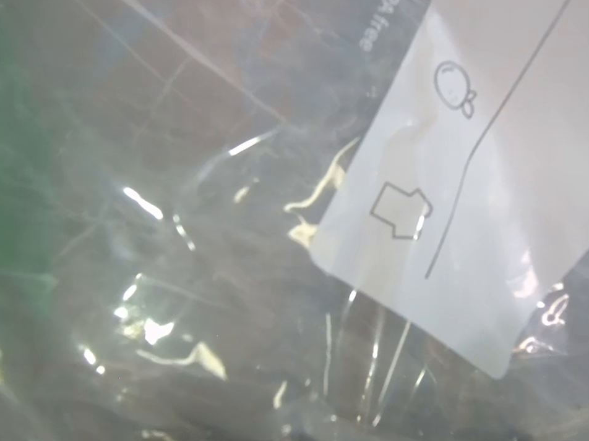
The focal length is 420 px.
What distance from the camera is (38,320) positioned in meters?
0.116

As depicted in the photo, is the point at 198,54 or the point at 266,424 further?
the point at 198,54

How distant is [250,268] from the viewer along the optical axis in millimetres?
113

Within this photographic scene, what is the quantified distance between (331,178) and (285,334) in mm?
41

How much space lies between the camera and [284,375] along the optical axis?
106 millimetres

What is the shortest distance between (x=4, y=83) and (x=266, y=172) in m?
0.073

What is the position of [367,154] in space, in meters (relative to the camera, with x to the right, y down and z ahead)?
(0.021, -0.017, 0.115)

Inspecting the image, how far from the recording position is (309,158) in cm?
11.7

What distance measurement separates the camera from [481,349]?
10.1 cm

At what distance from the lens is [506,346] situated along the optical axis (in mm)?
101

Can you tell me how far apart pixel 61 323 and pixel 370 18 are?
113 mm

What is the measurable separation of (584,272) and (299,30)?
0.341 feet

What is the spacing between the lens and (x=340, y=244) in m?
0.111

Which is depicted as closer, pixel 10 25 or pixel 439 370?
pixel 439 370

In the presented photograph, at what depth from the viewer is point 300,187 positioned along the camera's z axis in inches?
4.54

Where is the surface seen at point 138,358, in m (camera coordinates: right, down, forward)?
(-0.037, 0.032, 0.111)

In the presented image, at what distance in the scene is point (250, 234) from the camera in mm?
114

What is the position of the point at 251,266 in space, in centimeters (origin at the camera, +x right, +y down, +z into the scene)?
(-1.0, 1.1, 11.3)

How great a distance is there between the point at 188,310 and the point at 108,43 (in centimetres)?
7.3

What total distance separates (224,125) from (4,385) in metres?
0.079
